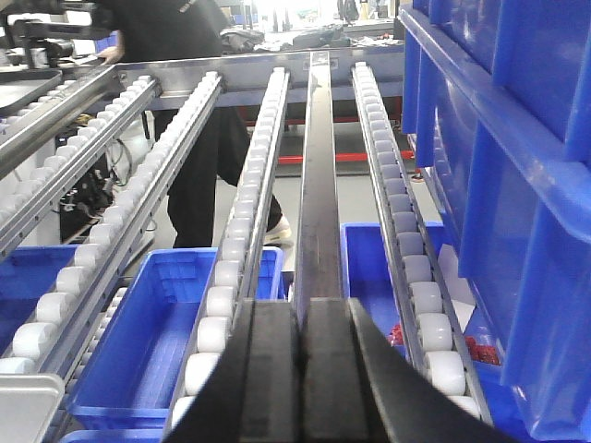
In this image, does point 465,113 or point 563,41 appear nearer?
point 563,41

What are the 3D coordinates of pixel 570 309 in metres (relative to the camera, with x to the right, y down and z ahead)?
(0.127, 0.049, 0.214)

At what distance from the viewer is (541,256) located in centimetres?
23.3

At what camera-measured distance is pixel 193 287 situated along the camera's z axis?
39.57 inches

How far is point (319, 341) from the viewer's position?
95mm

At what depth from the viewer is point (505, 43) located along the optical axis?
11.07 inches

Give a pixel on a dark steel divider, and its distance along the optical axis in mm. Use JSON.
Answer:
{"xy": [319, 202], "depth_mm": 488}

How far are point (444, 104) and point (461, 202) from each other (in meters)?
0.106

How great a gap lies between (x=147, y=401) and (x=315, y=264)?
0.651m

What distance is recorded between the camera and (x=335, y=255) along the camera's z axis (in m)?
0.389

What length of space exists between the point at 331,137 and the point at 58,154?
42.6 centimetres

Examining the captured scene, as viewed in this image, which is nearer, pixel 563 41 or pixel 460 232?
pixel 563 41

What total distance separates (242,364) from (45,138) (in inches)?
31.83

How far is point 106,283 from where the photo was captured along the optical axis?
0.480 meters

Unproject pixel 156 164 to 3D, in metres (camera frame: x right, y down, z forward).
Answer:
(-0.197, -0.056, 0.639)

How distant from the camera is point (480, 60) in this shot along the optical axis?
0.335 meters

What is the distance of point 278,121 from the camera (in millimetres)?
745

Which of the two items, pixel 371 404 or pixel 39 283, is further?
pixel 39 283
